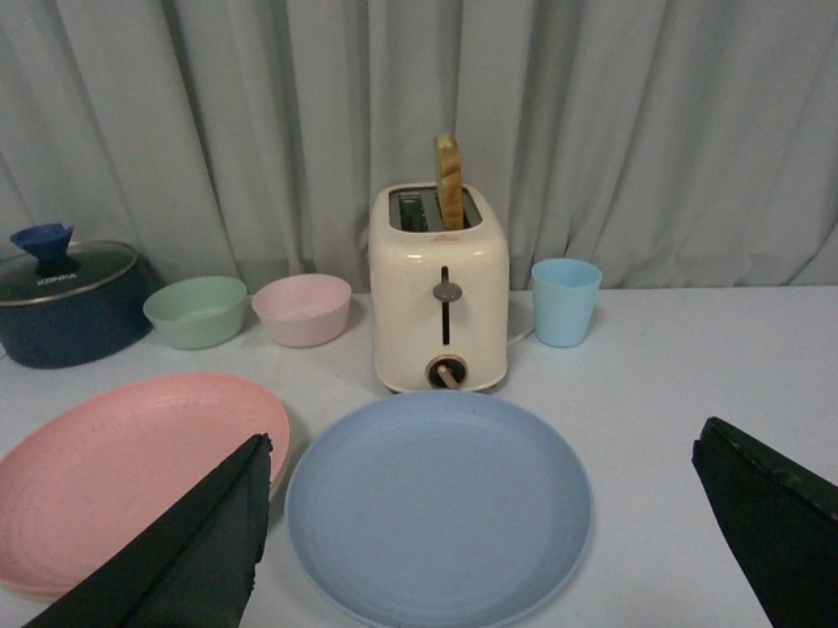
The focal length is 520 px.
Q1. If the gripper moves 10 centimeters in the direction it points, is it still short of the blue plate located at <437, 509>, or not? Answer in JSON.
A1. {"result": true}

